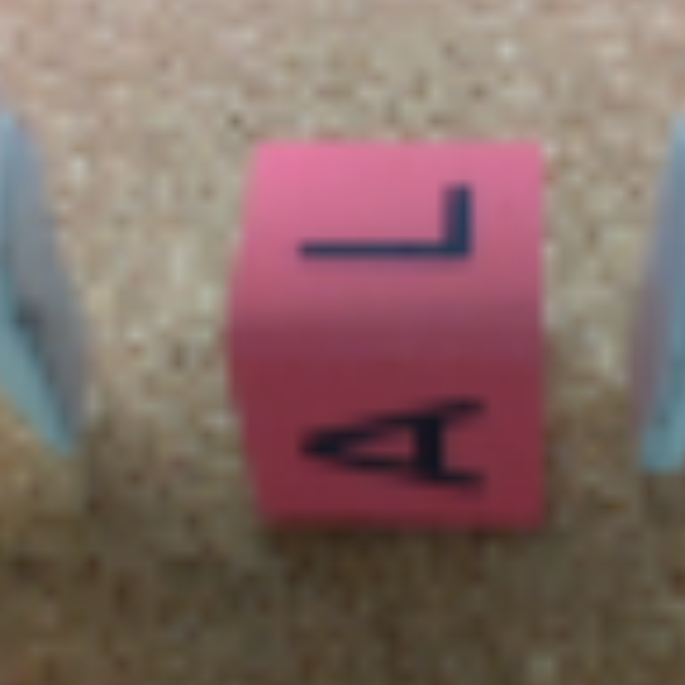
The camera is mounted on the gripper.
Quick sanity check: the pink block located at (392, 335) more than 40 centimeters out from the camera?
No.
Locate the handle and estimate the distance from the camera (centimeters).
Handle not found.
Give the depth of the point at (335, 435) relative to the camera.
About 17.5 centimeters.
